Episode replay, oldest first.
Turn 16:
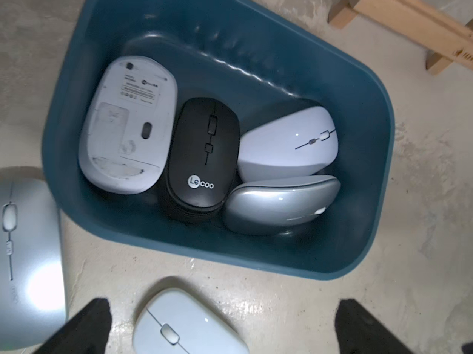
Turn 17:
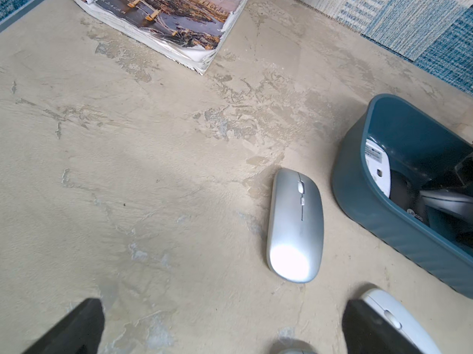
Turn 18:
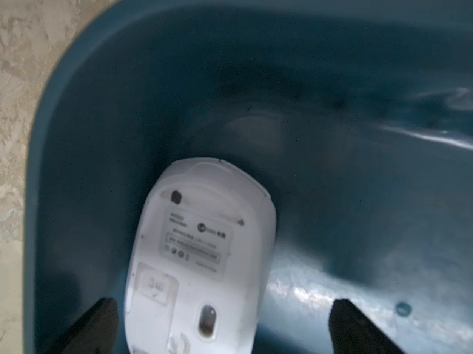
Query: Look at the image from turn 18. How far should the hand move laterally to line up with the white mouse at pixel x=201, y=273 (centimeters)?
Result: left: 0.9 centimeters
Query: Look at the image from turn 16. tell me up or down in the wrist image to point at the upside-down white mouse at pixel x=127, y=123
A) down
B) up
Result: B
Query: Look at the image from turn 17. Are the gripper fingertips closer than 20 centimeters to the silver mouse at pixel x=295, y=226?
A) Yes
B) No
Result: A
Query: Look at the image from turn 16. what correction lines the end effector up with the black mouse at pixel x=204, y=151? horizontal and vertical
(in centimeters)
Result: left: 1.8 centimeters, then up: 1.0 centimeters
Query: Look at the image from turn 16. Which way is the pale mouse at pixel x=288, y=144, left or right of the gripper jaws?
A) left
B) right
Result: B
